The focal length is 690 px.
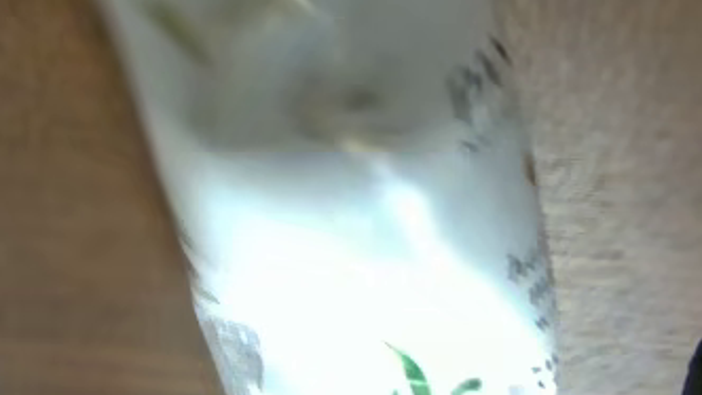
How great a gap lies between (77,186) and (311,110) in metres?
0.055

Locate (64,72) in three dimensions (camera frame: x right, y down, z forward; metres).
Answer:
(-0.052, -0.023, 0.122)

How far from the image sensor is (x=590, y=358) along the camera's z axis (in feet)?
0.570

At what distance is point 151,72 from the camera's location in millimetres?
116

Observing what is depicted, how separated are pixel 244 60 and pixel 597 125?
0.073 meters

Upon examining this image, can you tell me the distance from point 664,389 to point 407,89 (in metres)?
0.120

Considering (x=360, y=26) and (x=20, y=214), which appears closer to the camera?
(x=360, y=26)

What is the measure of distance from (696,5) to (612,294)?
0.226ft

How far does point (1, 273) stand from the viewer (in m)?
0.145

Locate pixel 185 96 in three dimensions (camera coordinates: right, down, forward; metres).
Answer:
(-0.028, -0.017, 0.115)

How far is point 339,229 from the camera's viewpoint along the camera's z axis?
0.122 metres

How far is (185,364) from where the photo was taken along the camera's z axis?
0.536ft

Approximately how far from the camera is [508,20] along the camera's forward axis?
0.124 meters

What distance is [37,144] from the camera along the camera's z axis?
0.129 metres

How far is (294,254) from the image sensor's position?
0.411 feet

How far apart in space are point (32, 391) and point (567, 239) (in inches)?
5.03

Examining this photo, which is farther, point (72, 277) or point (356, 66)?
point (72, 277)

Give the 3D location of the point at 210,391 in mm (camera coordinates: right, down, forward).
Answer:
(-34, 46, 169)

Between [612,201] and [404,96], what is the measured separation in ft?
0.202

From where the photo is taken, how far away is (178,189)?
0.128 metres

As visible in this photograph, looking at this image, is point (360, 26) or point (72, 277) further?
point (72, 277)
